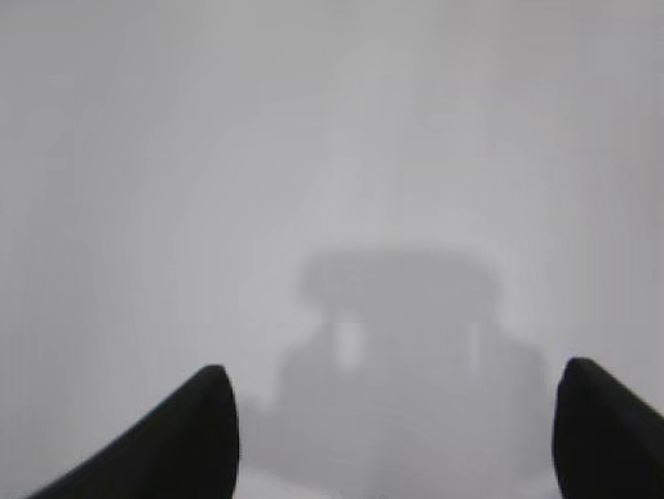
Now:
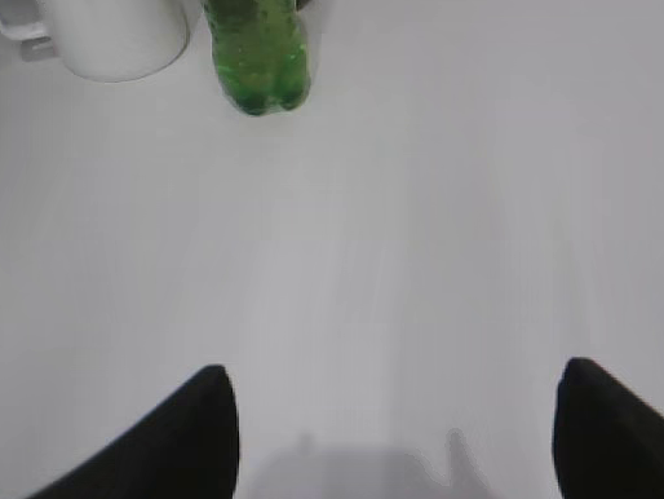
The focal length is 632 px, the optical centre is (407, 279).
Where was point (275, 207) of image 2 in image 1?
[361, 124]
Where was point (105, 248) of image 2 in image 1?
[165, 151]
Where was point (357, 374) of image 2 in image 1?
[431, 354]
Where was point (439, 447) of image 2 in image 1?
[512, 459]
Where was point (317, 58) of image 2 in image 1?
out of view
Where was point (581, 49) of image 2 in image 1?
out of view
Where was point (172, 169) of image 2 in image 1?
[245, 56]
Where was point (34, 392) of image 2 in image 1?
[82, 317]
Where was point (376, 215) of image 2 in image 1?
[478, 151]
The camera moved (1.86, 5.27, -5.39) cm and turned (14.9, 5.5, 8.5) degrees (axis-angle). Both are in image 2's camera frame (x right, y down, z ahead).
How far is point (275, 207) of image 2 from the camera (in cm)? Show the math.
In image 1: (361, 124)
Lens distortion: small
With the camera's turn undone = (361, 124) rotated by (-14.9, -5.5, -8.5) degrees = (291, 303)
Parallax in y = 303 − 207 = 96 px
Pixels from centre = 303 − 279 = 24 px
Depth = (focal length × move down − pixels from centre × move ahead) ÷ parallax = (632 × 5.27 − 24 × (-5.39)) ÷ 96 = (3330.64 − (-129.36)) ÷ 96 = 3460 ÷ 96 = 36.0 cm
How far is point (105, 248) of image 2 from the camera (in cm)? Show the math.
In image 1: (165, 151)
Lens distortion: small
With the camera's turn undone = (165, 151) rotated by (-14.9, -5.5, -8.5) degrees = (91, 358)
Parallax in y = 358 − 248 = 110 px
Pixels from centre = 358 − 279 = 79 px
Depth = (focal length × move down − pixels from centre × move ahead) ÷ parallax = (632 × 5.27 − 79 × (-5.39)) ÷ 110 = (3330.64 − (-425.81)) ÷ 110 = 3756.45 ÷ 110 = 34.1 cm
